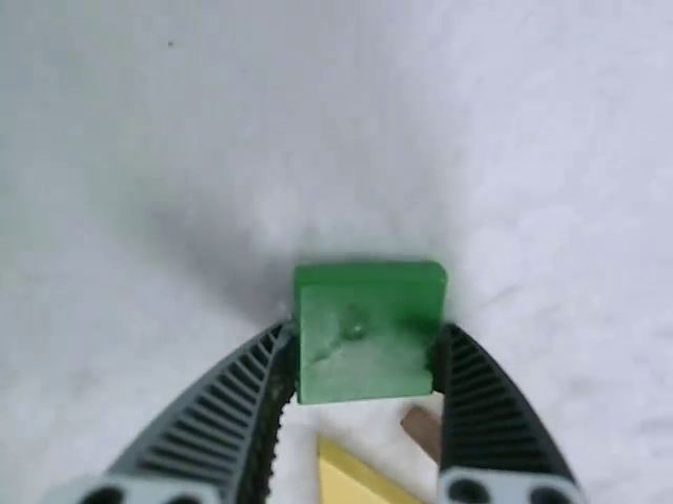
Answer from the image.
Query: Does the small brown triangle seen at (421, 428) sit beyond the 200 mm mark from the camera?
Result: No.
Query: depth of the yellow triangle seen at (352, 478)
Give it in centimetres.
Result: I'd say 13.0 cm.
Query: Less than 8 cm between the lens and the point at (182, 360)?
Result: No.
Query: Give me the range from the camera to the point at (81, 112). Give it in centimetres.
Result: Approximately 9.6 cm.
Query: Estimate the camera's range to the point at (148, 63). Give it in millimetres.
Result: Roughly 92 mm.
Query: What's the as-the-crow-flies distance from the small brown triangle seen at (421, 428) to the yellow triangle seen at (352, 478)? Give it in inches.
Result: About 0.9 in apart.
